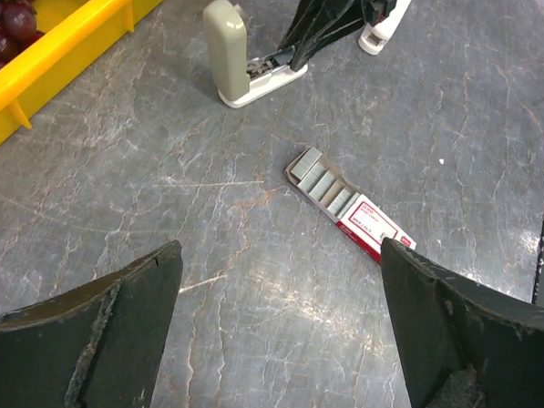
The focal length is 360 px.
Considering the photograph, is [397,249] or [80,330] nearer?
[80,330]

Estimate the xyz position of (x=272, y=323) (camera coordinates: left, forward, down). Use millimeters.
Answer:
(0, 277, 93)

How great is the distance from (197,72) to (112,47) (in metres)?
0.075

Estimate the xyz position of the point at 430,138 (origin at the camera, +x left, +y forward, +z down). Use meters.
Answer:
(-0.182, 0.403, -0.075)

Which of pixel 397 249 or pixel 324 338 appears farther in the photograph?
pixel 324 338

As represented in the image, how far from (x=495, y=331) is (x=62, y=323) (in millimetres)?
85

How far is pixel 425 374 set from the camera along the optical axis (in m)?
0.100

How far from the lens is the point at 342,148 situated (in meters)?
0.359

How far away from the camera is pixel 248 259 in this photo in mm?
290

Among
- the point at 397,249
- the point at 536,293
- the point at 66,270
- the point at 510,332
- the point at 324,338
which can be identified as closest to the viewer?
the point at 510,332

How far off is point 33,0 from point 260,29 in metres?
0.203

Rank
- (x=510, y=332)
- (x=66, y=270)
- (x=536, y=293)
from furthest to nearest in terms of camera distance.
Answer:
(x=536, y=293) → (x=66, y=270) → (x=510, y=332)

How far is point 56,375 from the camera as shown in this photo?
69mm

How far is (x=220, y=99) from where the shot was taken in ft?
1.101

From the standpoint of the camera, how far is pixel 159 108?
1.029ft

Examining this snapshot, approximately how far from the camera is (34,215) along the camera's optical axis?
255mm

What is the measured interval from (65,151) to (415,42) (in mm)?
428

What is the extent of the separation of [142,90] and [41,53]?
8.9 cm

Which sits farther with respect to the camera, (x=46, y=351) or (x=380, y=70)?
(x=380, y=70)

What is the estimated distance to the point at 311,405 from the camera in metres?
0.264

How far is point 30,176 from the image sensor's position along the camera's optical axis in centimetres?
26.3

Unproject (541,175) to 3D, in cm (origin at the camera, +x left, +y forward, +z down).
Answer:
(-34.8, 44.4, -3.7)

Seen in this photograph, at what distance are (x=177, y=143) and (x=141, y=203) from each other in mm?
61
